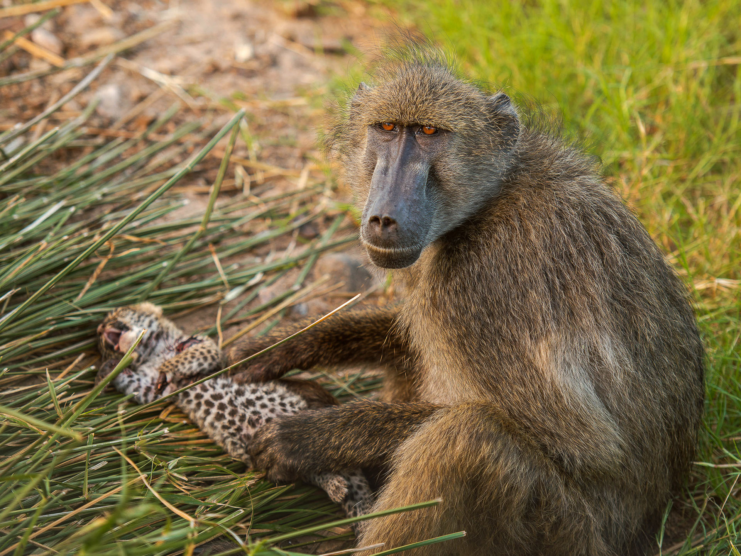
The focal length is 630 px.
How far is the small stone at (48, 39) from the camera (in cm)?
476.6
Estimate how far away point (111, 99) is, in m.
4.535
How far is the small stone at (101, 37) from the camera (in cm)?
497.3
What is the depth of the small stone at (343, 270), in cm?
385.9
